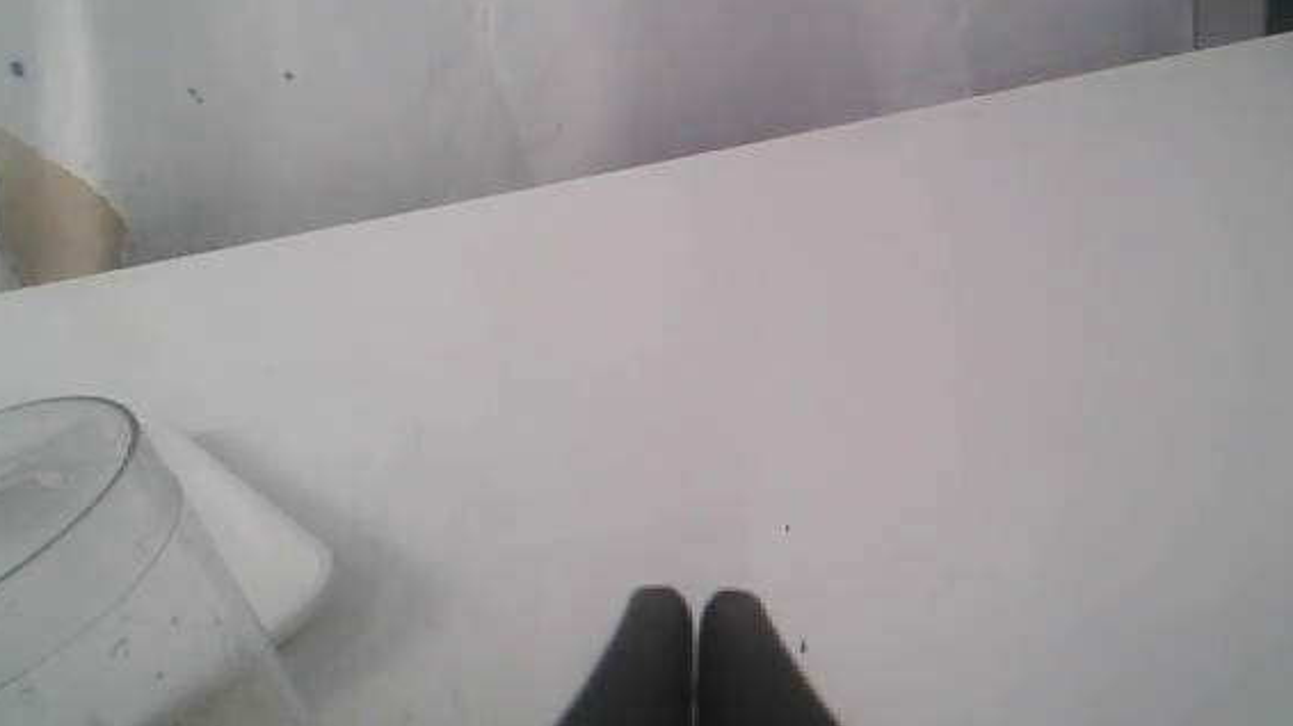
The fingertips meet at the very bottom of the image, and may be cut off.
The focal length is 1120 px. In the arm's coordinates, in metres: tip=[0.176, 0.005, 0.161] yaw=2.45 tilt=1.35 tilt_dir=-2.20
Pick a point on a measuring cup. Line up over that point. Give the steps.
Measuring cup: pixel (87, 683)
Where the gripper would land: below the image
Offset right in the image: about -0.150 m
Offset up in the image: about 0.092 m
Image right, in the arm's axes = (cos(yaw), sin(yaw)) = (cos(2.45), sin(2.45)) = (-0.770, 0.638)
Image up, in the arm's axes = (-sin(yaw), cos(yaw)) = (-0.638, -0.770)
Move = offset right * image right + offset up * image up = -0.150 * (-0.770, 0.638) + 0.092 * (-0.638, -0.770) = (0.057, -0.167) m
Goal = tip + move = (0.176, 0.005) + (0.057, -0.167) = (0.233, -0.162) m
Distance to move = sqrt(0.057^2 + (-0.167)^2) = 0.176 m
Already lined up (within 0.02 m)? 0.176 >= 0.02, so no
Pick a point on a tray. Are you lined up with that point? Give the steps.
Tray: pixel (250, 546)
Where the gripper would land: below the image
Offset right in the image: about -0.245 m
Offset up in the image: about 0.304 m
Image right, in the arm's axes = (cos(yaw), sin(yaw)) = (cos(2.45), sin(2.45)) = (-0.770, 0.638)
Image up, in the arm's axes = (-sin(yaw), cos(yaw)) = (-0.638, -0.770)
Move = offset right * image right + offset up * image up = -0.245 * (-0.770, 0.638) + 0.304 * (-0.638, -0.770) = (-0.005, -0.390) m
Goal = tip + move = (0.176, 0.005) + (-0.005, -0.390) = (0.171, -0.385) m
Distance to move = sqrt((-0.005)^2 + (-0.390)^2) = 0.390 m
Lined up (within 0.02 m)? 0.390 >= 0.02, so no
